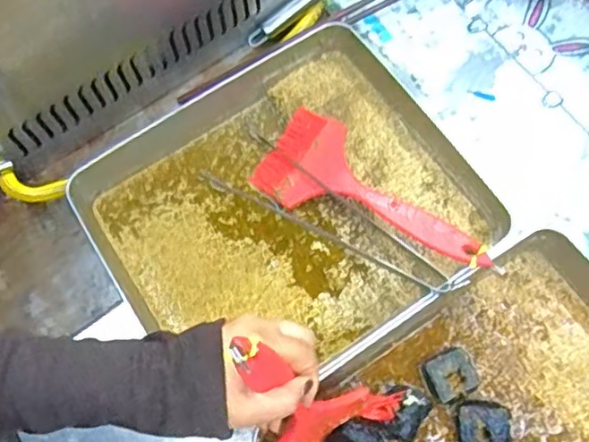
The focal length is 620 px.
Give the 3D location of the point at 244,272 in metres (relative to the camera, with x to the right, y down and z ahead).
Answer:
(-0.049, 0.050, 0.606)

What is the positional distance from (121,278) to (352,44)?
343 millimetres

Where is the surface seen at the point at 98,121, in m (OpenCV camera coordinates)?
(-0.209, -0.106, 0.658)

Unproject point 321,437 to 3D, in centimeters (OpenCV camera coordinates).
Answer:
(2.3, 18.4, 52.3)

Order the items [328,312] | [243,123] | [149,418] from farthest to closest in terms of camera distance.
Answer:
[243,123] > [328,312] > [149,418]

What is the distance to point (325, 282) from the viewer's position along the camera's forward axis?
59.9 cm

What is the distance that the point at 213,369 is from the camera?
38.8cm

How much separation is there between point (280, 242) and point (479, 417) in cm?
24.1

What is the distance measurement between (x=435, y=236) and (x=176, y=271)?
251 millimetres

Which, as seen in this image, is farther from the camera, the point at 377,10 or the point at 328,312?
the point at 377,10

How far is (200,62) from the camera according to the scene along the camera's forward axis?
2.271 feet

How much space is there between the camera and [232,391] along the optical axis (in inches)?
15.29

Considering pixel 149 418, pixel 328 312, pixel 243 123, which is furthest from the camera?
pixel 243 123

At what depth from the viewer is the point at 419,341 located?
0.573 meters

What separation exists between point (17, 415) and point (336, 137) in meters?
0.382

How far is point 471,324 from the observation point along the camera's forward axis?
573 mm

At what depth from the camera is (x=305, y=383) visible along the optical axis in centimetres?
41.7

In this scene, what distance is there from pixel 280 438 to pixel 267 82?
357 mm

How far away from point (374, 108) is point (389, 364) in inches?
10.32

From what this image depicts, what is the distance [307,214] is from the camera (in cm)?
62.1

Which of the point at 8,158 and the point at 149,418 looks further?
the point at 8,158

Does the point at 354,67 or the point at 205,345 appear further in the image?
the point at 354,67

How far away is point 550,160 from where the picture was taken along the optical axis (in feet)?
2.113
